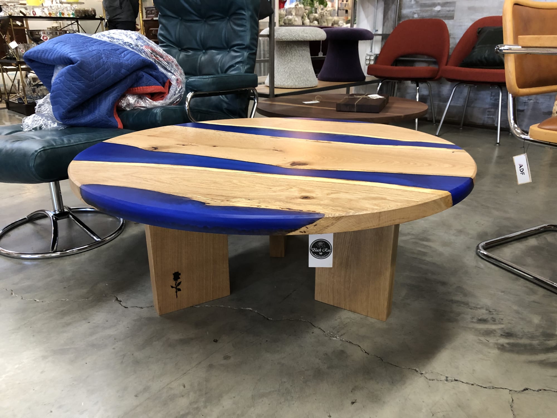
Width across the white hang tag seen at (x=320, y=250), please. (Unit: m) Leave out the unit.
0.06

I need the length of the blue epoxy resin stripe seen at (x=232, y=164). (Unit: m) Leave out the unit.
0.88

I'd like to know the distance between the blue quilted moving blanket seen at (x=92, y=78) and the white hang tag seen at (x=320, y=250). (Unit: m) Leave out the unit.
1.06

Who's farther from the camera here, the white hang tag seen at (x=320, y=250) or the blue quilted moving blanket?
blue quilted moving blanket

